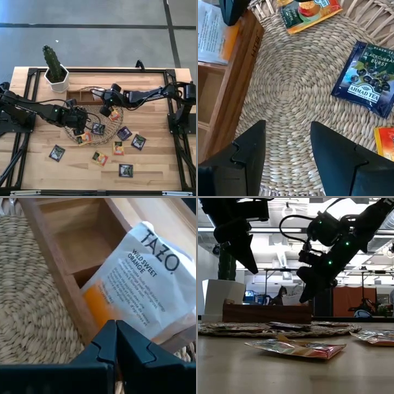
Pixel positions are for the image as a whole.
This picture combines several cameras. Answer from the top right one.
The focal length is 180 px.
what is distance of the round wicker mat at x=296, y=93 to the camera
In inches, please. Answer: ~9.0 inches
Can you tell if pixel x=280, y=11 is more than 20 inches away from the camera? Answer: no
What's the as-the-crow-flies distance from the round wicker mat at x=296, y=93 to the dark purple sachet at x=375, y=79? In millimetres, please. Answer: ~90 millimetres
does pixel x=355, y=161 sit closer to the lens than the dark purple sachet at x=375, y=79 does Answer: yes
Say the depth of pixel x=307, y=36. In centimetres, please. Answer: ~24.3 centimetres
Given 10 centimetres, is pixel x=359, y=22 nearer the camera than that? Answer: no
